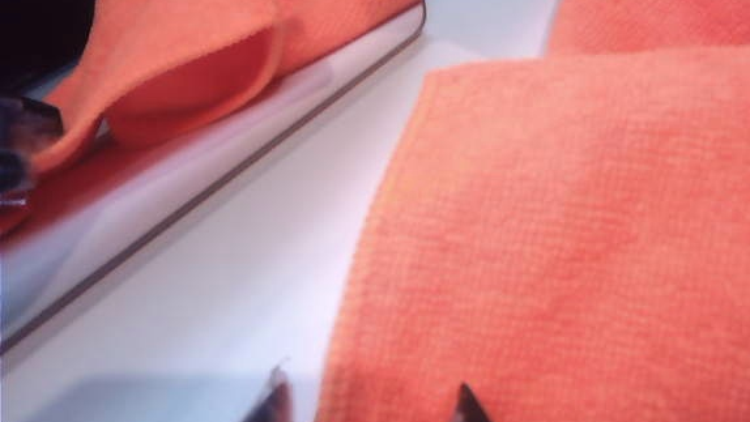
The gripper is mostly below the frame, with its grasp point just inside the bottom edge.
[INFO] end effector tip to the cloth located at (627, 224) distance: 2.1 inches.
